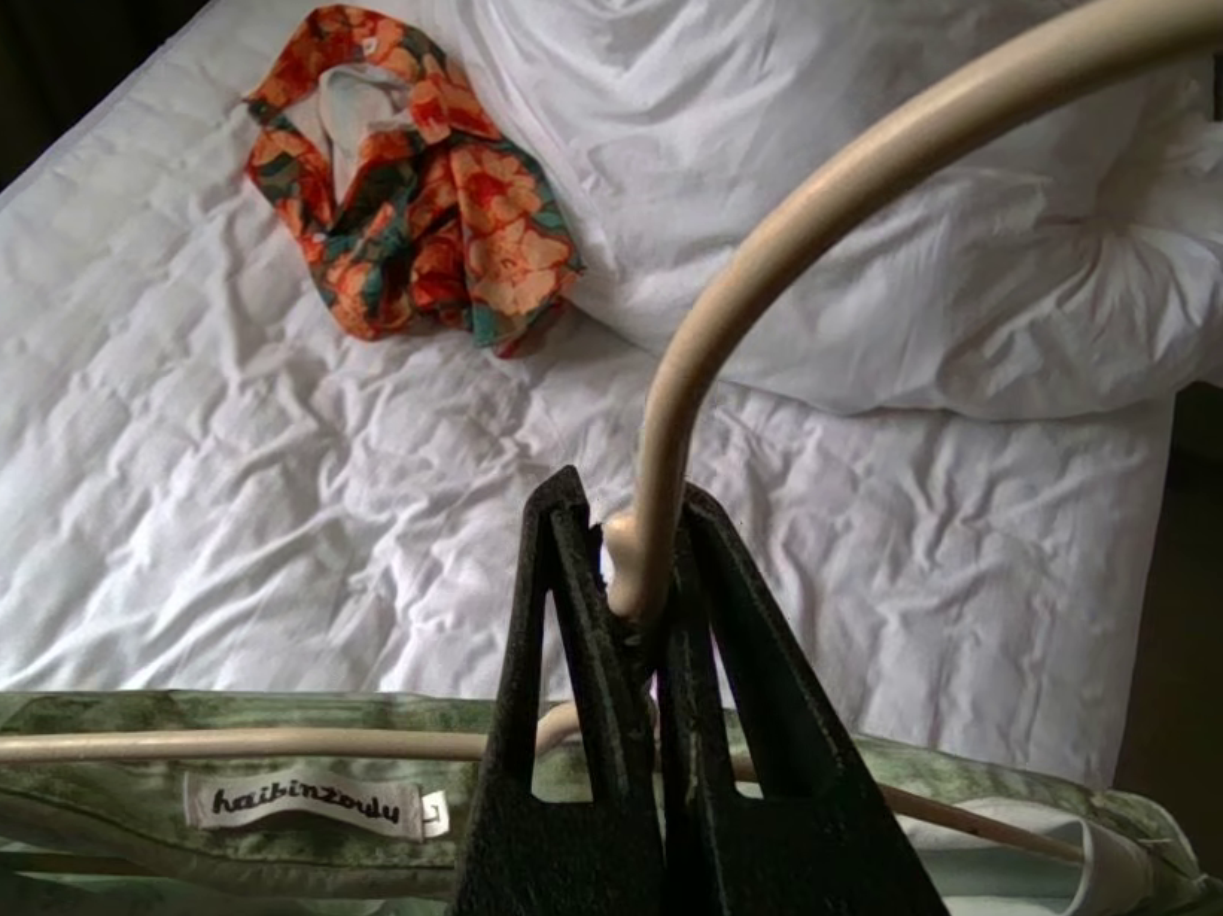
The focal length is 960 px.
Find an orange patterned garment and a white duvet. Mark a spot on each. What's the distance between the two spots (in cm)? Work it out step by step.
Orange patterned garment: pixel (440, 243), depth ≈ 86.9 cm
White duvet: pixel (96, 481), depth ≈ 81.2 cm
Difference across the image ≈ 36.1 cm
Depth difference = 86.9 − 81.2 = 5.7 cm
Distance = √(difference across the image² + depth difference²) = √(36.1² + 5.7²) = 36.5 cm
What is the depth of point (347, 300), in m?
0.897
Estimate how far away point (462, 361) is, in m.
0.916
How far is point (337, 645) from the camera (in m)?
0.768
